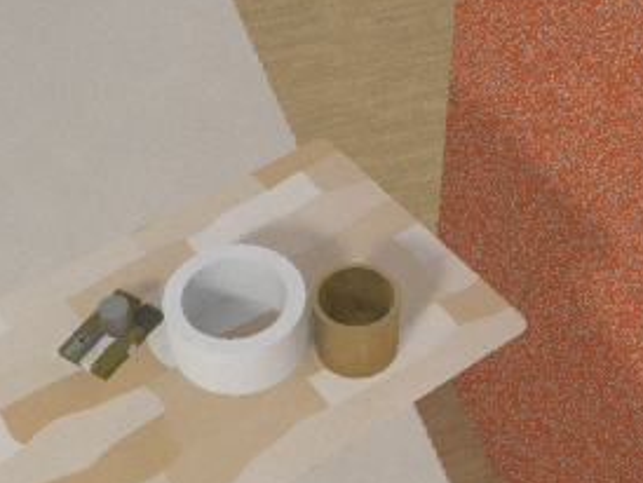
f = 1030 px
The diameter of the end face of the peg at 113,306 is 2.2 centimeters.
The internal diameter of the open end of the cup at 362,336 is 5.4 centimeters.
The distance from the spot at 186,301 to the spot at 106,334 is 6.7 centimeters.
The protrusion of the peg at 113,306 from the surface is 2.3 centimeters.
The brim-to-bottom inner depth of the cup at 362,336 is 4.8 centimeters.
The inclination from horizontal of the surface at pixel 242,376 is 90°.
